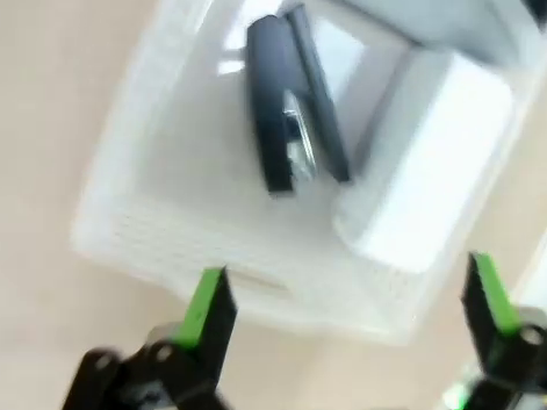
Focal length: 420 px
Select right or left: where is the basket located at (x=165, y=232) relative to the box located at (x=431, y=157) in the photo?
(1) left
(2) right
1
Which side of the image would the basket located at (x=165, y=232) move toward on its way to the stapler, the left or the right?
(1) left
(2) right
2
Ignoring left and right, is the stapler up or down from the basket located at (x=165, y=232) in the picture?
(1) down
(2) up
2
For reaching the box located at (x=431, y=157), does the basket located at (x=165, y=232) go up or down in the picture?
(1) up
(2) down
1
